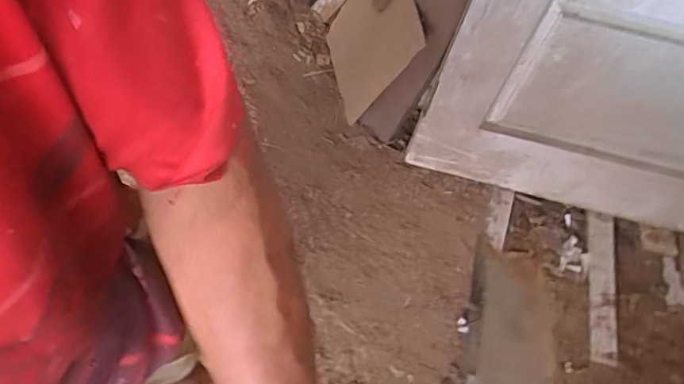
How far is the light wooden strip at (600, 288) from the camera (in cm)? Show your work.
Opposite edges: (599, 213), (604, 364)
Actual size ≈ 37.5 cm
Size in the image = √((604 − 599)² + (364 − 213)²) = 151 px
Focal length ≈ 520 px
Depth = focal length × actual size ÷ size in the image = 520 × 37.5 ÷ 151 = 129.1 cm
